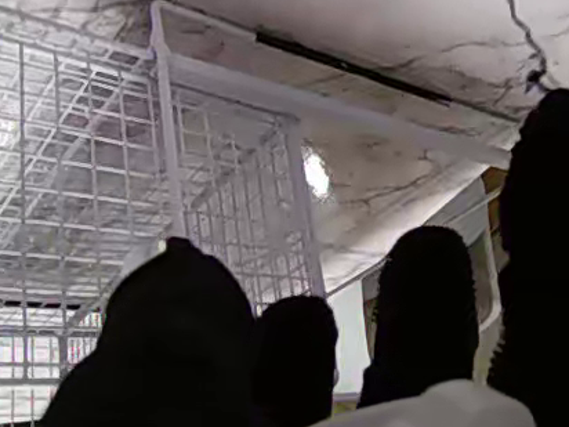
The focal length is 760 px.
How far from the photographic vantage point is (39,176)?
0.444 meters

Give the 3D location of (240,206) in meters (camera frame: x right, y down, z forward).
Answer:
(-0.021, -0.003, 0.417)

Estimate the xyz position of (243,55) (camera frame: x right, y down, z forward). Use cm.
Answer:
(-1.7, -7.5, 37.0)

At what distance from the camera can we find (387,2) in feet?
1.156

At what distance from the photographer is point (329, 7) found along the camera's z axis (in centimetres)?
35.2

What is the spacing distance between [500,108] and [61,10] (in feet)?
0.832

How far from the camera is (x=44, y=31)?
34.4 centimetres

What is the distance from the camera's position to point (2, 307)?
23.96 inches

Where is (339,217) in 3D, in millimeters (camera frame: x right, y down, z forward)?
(43, 4, 566)

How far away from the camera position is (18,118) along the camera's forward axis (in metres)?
0.386

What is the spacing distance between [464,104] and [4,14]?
247 millimetres

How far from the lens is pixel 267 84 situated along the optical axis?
35.4cm

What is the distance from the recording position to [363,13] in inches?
14.11

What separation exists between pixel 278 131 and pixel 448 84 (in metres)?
0.110

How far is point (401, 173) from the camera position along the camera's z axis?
51.7 cm
